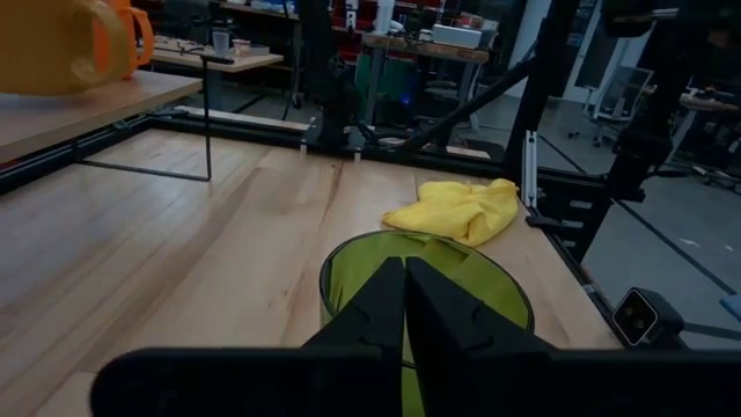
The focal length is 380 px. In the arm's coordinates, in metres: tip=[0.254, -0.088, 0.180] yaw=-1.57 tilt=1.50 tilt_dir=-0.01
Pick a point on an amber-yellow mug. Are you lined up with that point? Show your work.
Amber-yellow mug: pixel (48, 45)
Going straight down, the gripper lands: below the picture
Offset right in the picture: about -0.280 m
Offset up in the picture: about 0.235 m
Picture right, in the arm's axes = (cos(yaw), sin(yaw)) = (cos(-1.57), sin(-1.57)) = (0.001, -1.000)
Picture up, in the arm's axes = (-sin(yaw), cos(yaw)) = (1.000, 0.001)
Move = offset right * picture right + offset up * picture up = -0.280 * (0.001, -1.000) + 0.235 * (1.000, 0.001) = (0.235, 0.280) m
New position = tip + move = (0.254, -0.088) + (0.235, 0.280) = (0.489, 0.192) m
Length of the move = sqrt(0.235^2 + 0.280^2) = 0.366 m
Lined up (within 0.02 m)? 0.366 >= 0.02, so no
